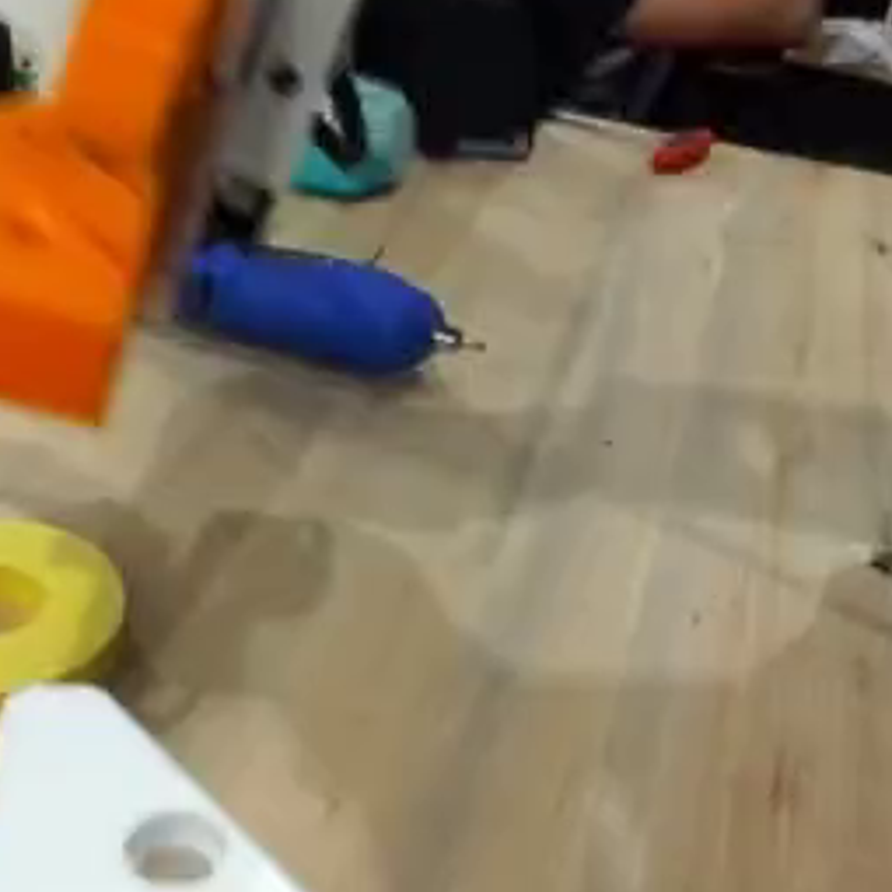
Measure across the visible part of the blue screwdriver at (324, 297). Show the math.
True size ≈ 4.7 cm
Edge pixels: (307, 359), (335, 258)
Size in pixels = sqrt((335 - 307)^2 + (359 - 258)^2) = 105 px
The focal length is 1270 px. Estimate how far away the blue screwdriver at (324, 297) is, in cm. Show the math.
Distance from the camera = focal length * true size / size in pixels = 1270 * 4.7 / 105 = 56.8 cm
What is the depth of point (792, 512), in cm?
53.1
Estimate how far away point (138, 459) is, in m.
0.515
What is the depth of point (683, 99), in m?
1.560
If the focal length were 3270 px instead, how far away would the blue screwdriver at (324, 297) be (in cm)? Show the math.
Distance from the camera = focal length * true size / size in pixels = 3270 * 4.7 / 105 = 146.4 cm
